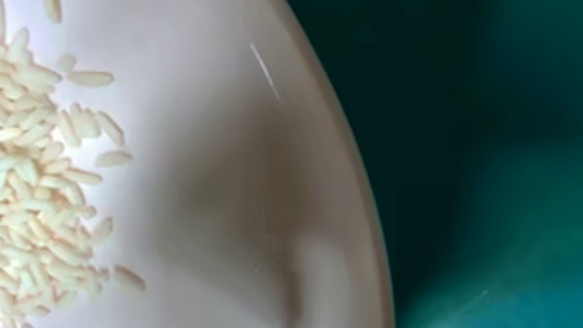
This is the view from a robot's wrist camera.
**how far away is the surface at <527, 132> from the camera in this shot
[a] 14 centimeters
[b] 5 centimeters
[c] 9 centimeters
[d] 22 centimeters**
[c] 9 centimeters

**How far are the surface at <406, 132> and the surface at <223, 310> from each other?
[a] 6 centimeters
[b] 4 centimeters**
[b] 4 centimeters

**Can you tell how far the surface at <406, 132> is from the camera?
[a] 3 centimeters
[b] 5 centimeters
[c] 9 centimeters
[d] 2 centimeters**
[c] 9 centimeters

**camera to the surface at <166, 222> distance pls
[a] 4 centimeters
[b] 3 centimeters
[c] 6 centimeters
[d] 9 centimeters**
[d] 9 centimeters

**In this photo, does the surface at <534, 113> lie less than 13 centimeters from the point the shot was taken from?
[a] Yes
[b] No**
[a] Yes

**Now find how far the surface at <527, 132> is from the surface at <166, 222>.
[a] 2 centimeters
[b] 6 centimeters
[c] 4 centimeters
[d] 3 centimeters**
[b] 6 centimeters

